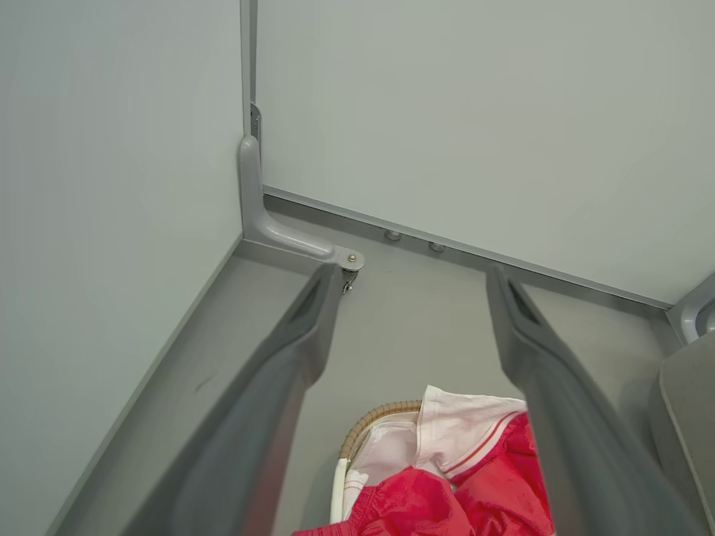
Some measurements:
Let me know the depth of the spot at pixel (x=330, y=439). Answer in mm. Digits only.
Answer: 521
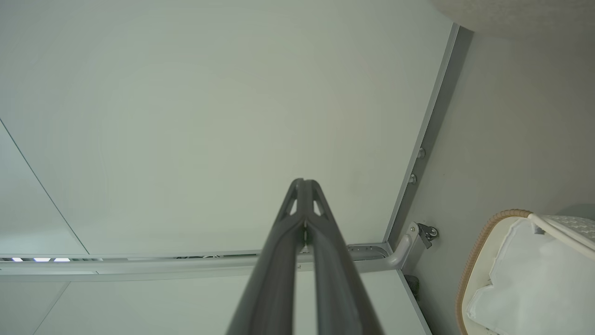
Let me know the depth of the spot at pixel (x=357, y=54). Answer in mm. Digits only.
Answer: 544
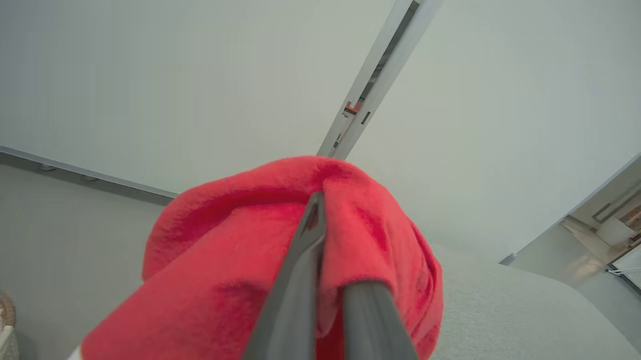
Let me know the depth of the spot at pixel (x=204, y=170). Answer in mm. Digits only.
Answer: 646
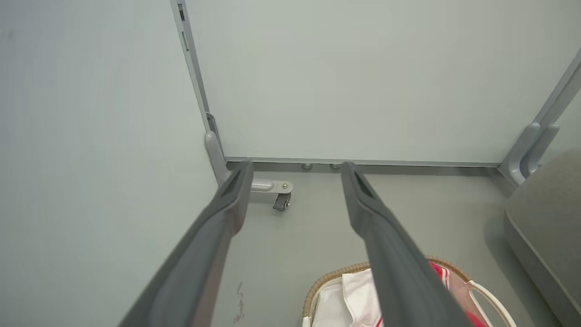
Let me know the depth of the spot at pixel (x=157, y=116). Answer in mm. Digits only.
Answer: 343
